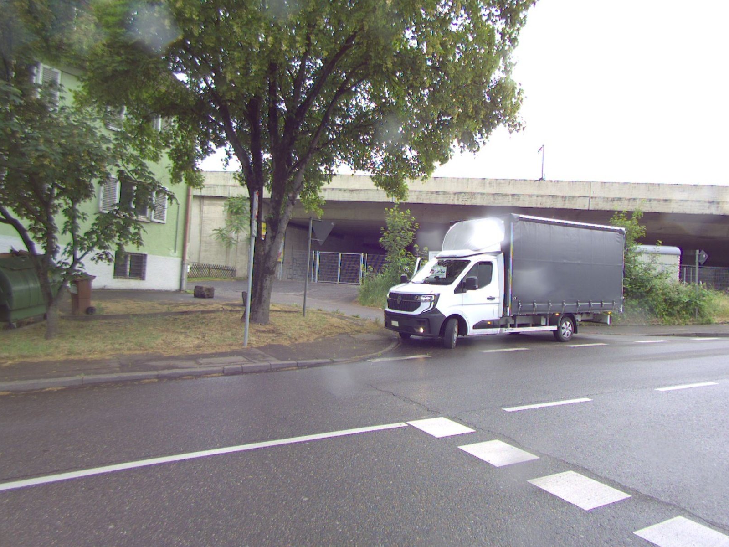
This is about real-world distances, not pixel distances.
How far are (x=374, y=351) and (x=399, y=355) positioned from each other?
0.60 metres

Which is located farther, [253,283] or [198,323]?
[253,283]

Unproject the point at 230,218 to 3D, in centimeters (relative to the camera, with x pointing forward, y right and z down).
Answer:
(3028, -911, -358)

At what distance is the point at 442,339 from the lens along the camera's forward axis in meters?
10.6

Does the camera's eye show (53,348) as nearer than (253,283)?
Yes

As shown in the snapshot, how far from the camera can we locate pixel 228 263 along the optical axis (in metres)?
31.7

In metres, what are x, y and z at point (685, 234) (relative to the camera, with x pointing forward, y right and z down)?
(32.57, 22.78, -2.65)

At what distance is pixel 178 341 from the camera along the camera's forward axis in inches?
356

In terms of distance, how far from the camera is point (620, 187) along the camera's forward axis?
2894 centimetres

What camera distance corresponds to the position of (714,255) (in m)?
44.9

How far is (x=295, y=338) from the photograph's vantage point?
33.3 ft

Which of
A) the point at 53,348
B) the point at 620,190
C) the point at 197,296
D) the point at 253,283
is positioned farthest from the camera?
the point at 620,190

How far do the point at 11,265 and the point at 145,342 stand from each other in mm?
3070

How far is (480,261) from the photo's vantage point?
470 inches

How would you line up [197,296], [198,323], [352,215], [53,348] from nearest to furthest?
[53,348] → [198,323] → [197,296] → [352,215]

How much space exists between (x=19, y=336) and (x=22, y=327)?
0.70 metres

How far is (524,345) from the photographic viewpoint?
1061cm

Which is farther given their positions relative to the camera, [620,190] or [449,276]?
[620,190]

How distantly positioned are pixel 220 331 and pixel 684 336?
1346 cm

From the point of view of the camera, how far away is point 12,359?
7.04 meters

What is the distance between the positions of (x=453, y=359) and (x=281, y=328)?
4.18 metres

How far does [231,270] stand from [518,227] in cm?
2431

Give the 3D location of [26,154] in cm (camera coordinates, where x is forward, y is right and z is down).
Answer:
(625, -481, -162)
